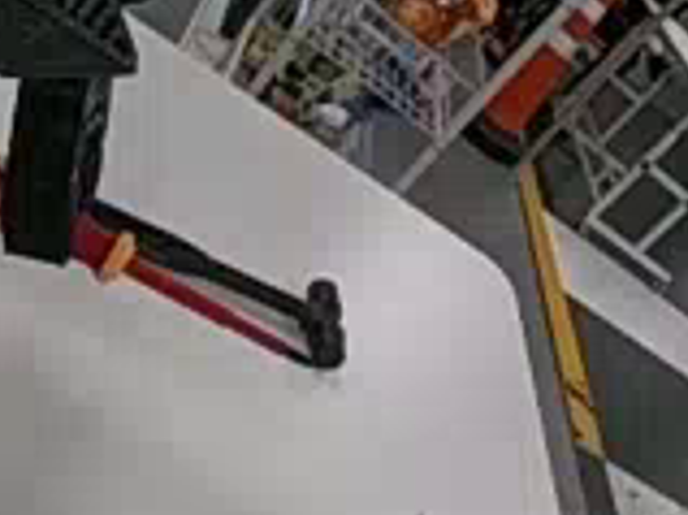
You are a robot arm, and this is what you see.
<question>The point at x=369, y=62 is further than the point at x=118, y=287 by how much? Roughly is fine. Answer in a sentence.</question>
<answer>Compared with the point at x=118, y=287, the point at x=369, y=62 is farther from the lens by 841 millimeters.</answer>
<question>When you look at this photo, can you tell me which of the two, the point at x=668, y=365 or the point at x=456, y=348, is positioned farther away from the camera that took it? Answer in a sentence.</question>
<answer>Of the point at x=668, y=365 and the point at x=456, y=348, the more remote from the camera is the point at x=668, y=365.</answer>
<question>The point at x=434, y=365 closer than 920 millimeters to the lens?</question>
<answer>yep</answer>
